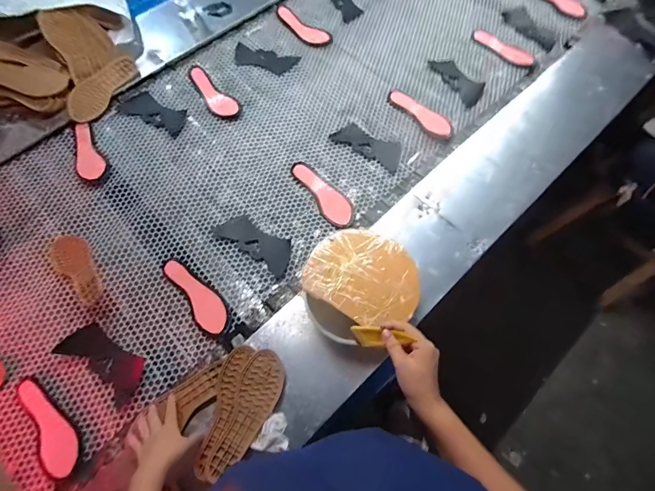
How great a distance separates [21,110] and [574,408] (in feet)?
6.97

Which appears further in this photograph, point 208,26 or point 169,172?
point 208,26

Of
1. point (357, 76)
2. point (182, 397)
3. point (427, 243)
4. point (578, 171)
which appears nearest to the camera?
point (182, 397)

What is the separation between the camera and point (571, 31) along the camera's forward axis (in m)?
1.14

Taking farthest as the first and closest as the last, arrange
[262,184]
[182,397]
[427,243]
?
[262,184]
[427,243]
[182,397]

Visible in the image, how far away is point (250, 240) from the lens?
874 millimetres

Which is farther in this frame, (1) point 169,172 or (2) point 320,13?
(2) point 320,13

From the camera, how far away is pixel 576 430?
1311 millimetres

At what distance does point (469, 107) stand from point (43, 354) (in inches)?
49.30

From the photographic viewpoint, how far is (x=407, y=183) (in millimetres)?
923

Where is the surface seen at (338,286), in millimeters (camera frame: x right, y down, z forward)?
(24, 85, 719)

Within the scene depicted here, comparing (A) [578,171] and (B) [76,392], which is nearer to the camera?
(B) [76,392]

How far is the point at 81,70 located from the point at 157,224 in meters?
0.52

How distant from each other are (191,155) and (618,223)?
4.884 feet

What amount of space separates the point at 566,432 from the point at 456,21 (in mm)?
1597

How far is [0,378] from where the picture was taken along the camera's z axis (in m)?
0.77

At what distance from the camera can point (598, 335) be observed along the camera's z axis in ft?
4.71

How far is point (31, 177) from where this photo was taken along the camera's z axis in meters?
0.96

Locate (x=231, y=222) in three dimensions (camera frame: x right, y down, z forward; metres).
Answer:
(-0.246, -0.058, 0.901)

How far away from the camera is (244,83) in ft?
3.60

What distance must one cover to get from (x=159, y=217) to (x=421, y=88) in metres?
0.84

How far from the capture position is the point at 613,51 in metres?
1.07

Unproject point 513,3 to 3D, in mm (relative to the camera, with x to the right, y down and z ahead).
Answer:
(647, -840, 1211)
